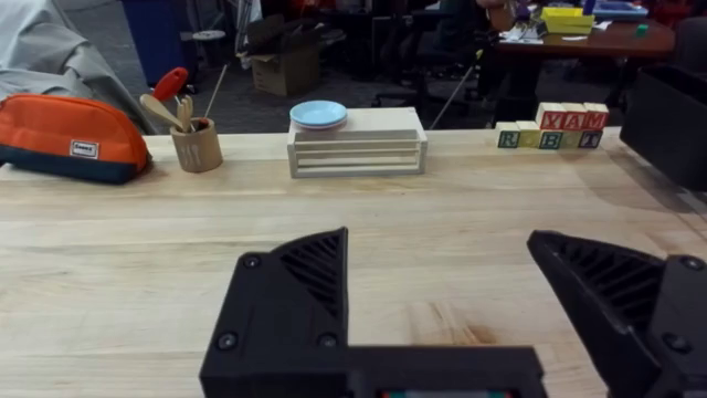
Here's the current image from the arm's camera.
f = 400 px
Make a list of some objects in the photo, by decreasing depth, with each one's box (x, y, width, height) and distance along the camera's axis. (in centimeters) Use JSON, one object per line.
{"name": "cardboard box", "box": [247, 15, 72, 81], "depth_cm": 319.8}
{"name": "black office chair", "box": [371, 11, 108, 103], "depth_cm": 257.0}
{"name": "yellow box", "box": [541, 8, 53, 26], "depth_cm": 162.2}
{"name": "wooden letter block", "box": [516, 121, 24, 27], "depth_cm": 60.6}
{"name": "wooden letter block", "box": [578, 130, 25, 19], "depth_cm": 60.6}
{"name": "wooden letter block", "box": [560, 132, 23, 17], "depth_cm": 60.6}
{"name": "wooden letter block", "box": [539, 132, 24, 17], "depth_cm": 60.5}
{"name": "wooden letter block", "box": [496, 122, 24, 26], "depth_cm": 60.2}
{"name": "wooden letter block", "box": [536, 103, 30, 27], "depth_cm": 58.6}
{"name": "wooden letter block", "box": [562, 103, 25, 27], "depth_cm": 58.5}
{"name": "wooden letter block", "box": [583, 103, 26, 27], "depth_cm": 58.4}
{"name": "blue bowl", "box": [289, 101, 58, 25], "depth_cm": 56.4}
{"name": "wooden utensil cup", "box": [170, 119, 52, 53], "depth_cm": 55.4}
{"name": "white wooden crate", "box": [287, 107, 141, 71], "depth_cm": 53.7}
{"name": "orange pencil case", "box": [0, 94, 150, 90], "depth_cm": 53.6}
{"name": "wooden spoon", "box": [139, 94, 43, 36], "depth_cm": 53.1}
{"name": "black box", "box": [620, 66, 87, 125], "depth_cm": 47.3}

